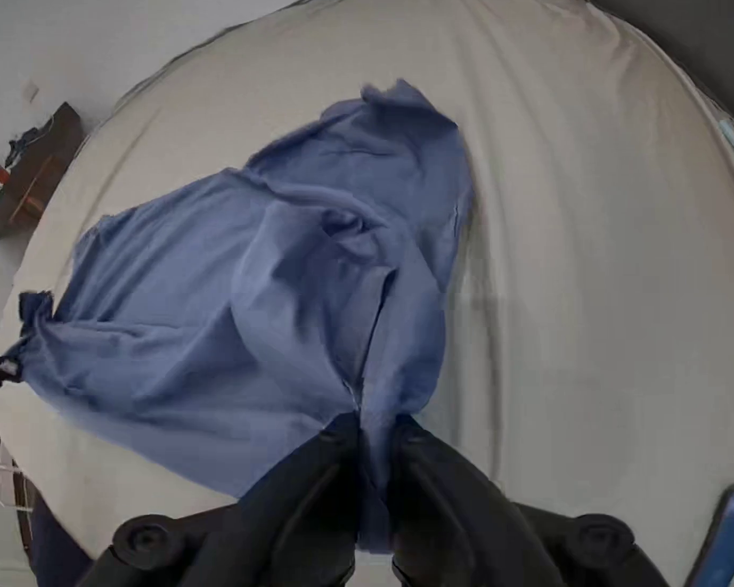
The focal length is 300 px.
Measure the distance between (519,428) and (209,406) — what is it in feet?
0.694

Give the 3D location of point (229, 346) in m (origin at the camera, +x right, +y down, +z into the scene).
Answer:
(-0.097, 0.037, 0.199)

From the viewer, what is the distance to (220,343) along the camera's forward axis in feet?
0.656

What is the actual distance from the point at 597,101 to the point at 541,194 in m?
0.197

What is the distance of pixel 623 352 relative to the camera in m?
0.157

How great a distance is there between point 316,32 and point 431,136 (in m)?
0.522

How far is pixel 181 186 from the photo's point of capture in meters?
0.354

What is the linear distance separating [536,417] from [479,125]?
0.881 feet

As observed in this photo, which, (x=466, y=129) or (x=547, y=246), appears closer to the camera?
(x=547, y=246)

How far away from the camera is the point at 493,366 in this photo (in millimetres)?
180

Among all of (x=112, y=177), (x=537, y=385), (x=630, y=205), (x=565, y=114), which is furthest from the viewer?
(x=112, y=177)

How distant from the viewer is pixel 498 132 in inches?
10.03

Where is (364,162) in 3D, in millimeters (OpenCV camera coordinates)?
(-3, -112, 244)

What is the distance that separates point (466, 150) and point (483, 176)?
0.120 feet

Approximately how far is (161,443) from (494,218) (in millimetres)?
327

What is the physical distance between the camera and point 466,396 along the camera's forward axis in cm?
17.7

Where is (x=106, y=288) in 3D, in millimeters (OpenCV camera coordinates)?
(-332, -6, 293)

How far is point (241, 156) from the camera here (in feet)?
1.108

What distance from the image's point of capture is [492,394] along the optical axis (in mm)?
173

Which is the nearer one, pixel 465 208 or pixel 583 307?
pixel 583 307

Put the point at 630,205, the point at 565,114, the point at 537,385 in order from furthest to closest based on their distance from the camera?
the point at 565,114 → the point at 630,205 → the point at 537,385

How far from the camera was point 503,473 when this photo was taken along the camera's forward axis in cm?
15.2
